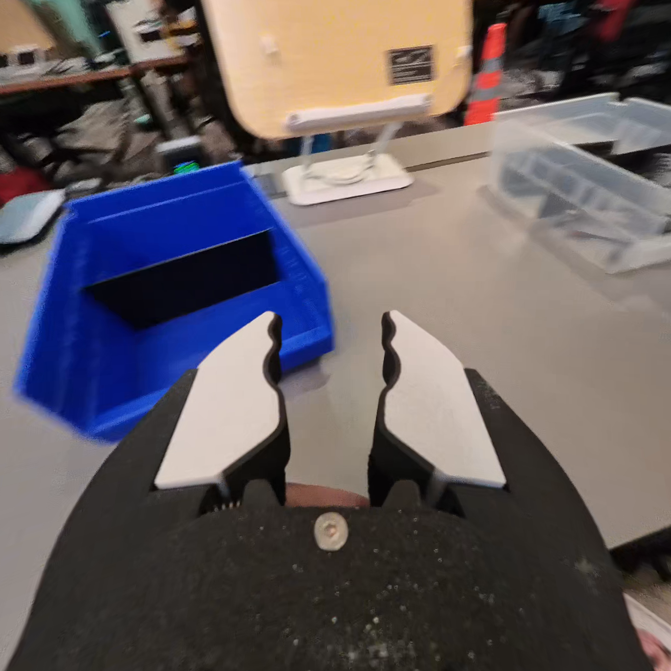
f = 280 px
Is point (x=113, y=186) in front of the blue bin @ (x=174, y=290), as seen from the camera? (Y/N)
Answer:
N
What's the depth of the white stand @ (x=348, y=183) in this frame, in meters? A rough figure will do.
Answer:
0.53 meters
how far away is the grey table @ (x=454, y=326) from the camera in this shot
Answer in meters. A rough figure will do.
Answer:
0.31 meters
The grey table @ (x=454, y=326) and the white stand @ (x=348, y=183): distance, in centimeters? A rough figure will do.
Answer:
37 centimeters
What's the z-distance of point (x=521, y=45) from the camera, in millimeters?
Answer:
4021 millimeters
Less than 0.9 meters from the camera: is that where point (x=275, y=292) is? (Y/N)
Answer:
Y
